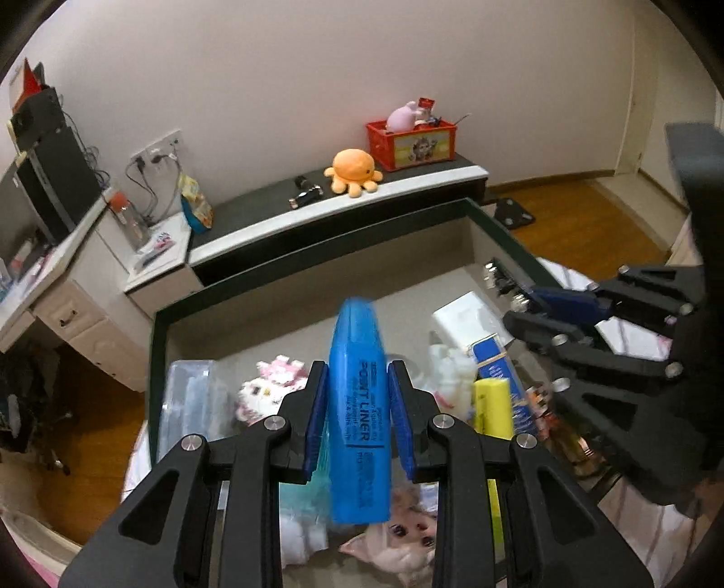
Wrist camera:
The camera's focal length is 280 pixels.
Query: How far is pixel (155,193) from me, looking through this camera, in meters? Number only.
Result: 0.876
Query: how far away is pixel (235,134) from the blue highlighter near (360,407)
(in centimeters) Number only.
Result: 112.0
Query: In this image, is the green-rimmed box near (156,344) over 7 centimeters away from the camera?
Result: yes
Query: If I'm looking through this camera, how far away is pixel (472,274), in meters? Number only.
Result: 0.228
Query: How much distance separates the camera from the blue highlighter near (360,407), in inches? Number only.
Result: 3.9
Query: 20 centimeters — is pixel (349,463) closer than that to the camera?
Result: yes
